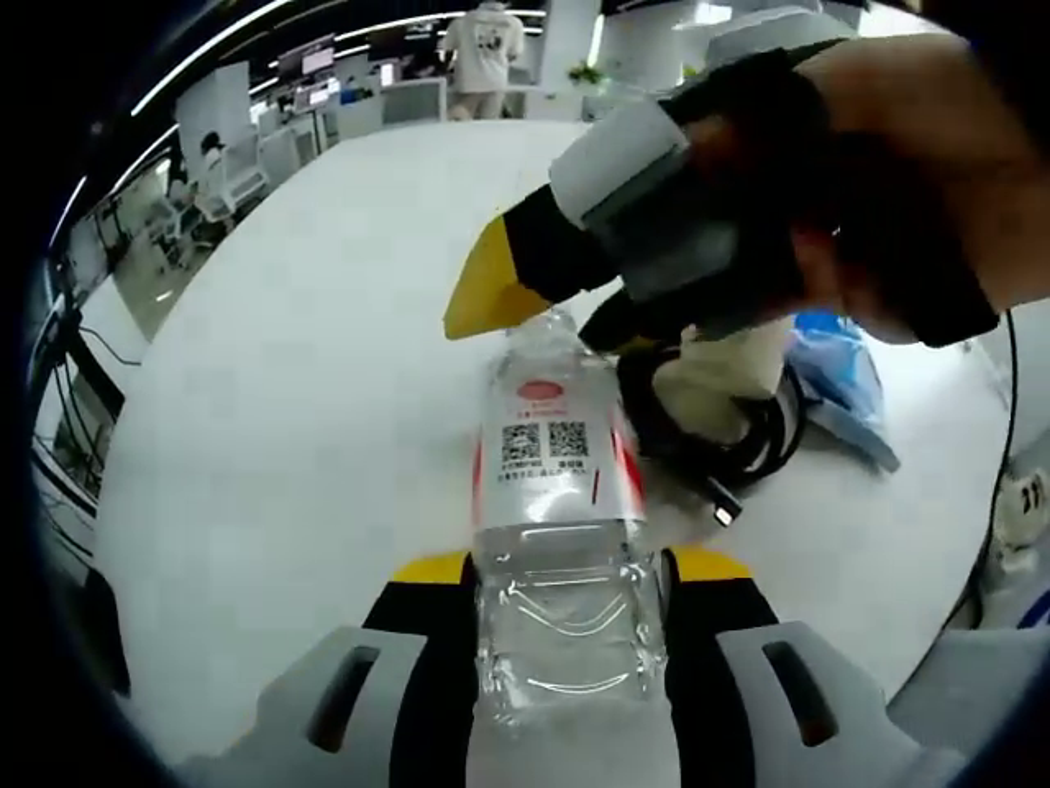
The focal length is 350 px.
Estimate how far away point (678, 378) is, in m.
0.156
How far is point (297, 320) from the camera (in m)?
0.196
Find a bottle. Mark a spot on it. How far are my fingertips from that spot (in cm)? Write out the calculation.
Where the fingertips would meet: at (551, 539), depth: about 12.4 cm
Bottle: at (570, 627), depth: about 7.5 cm
Ahead = object depth - fingertip depth = 7.5 - 12.4 = -4.9 cm
Right of the fingertips: about 0.6 cm
Down from the fingertips: about 0.6 cm
Distance = sqrt(ahead^2 + right^2 + down^2) = sqrt((-4.9)^2 + 0.6^2 + 0.6^2) = 5.0 cm
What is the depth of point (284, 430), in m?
0.148
